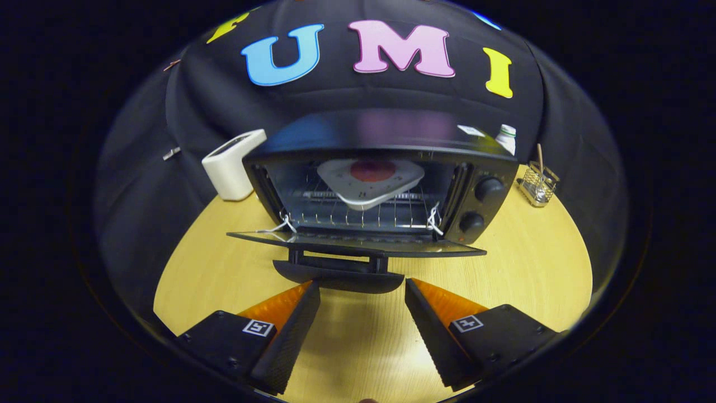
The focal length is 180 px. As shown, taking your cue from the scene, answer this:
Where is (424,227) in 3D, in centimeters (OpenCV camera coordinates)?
(8.7, 3.0, 24.7)

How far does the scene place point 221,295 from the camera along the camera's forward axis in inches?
8.54

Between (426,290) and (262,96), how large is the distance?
2.622ft

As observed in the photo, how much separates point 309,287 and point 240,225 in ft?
1.11

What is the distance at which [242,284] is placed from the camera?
24.1 cm

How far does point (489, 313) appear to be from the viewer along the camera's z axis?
0.06 metres

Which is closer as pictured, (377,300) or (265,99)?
(377,300)

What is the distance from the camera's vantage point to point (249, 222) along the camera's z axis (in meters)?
0.36

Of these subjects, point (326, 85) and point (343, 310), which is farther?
point (326, 85)

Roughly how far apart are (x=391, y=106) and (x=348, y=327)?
715 millimetres

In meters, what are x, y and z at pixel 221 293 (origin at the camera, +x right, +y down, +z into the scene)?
(-0.255, 0.176, 0.221)

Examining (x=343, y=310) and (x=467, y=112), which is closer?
(x=343, y=310)

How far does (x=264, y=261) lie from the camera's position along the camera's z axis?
0.28m

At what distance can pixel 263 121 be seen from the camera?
1.874 ft

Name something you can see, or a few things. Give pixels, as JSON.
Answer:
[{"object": "open toaster oven", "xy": [386, 184]}, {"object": "round wooden table", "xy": [526, 268]}]

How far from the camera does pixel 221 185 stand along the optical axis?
0.41 meters

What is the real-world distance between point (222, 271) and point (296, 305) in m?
0.29

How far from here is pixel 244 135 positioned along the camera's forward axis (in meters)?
0.47
